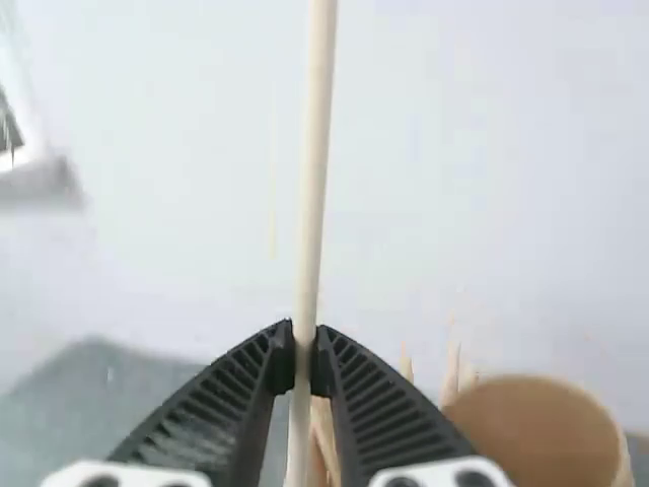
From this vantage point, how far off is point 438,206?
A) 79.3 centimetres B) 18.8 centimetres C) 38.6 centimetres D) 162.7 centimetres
C)
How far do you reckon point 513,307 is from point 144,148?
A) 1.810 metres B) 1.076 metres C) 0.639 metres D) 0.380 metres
D)
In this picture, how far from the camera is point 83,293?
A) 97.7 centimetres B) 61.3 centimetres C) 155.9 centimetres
B)
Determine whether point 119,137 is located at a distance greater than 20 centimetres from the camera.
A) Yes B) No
A)
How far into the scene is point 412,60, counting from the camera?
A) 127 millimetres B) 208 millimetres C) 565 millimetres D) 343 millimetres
D)
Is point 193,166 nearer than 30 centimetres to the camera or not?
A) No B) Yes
A)
